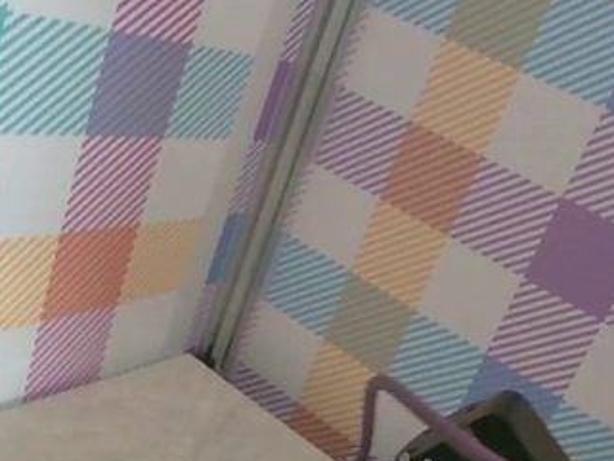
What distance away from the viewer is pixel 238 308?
88.9 centimetres

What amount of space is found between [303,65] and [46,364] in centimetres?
38.6

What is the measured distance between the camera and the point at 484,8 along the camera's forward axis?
0.712 metres

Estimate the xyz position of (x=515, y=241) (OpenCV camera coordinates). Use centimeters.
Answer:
(20.3, 1.1, 71.4)

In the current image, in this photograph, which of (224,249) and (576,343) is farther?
(224,249)

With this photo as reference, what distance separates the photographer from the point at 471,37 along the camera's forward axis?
722 millimetres

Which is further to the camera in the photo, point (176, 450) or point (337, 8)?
point (337, 8)

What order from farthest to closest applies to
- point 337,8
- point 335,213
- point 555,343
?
point 335,213, point 337,8, point 555,343

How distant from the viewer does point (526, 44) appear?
2.267ft

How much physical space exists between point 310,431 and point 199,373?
14.7 centimetres

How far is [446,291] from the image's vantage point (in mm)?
760

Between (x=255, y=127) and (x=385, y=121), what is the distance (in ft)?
0.445

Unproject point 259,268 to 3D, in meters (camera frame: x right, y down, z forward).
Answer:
(-0.053, 0.045, 0.878)

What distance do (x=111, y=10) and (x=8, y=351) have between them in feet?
0.987

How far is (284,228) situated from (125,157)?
234mm

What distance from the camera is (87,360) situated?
759 mm

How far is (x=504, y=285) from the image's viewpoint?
72.5 centimetres

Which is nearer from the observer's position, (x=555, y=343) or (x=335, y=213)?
(x=555, y=343)

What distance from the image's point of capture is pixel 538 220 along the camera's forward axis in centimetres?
69.9

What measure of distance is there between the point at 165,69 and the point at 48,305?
229 mm

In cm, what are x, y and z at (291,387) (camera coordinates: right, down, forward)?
(-1.7, 18.5, 88.3)

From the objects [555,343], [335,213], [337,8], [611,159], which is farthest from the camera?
[335,213]

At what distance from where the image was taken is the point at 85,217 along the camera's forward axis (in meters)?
0.675
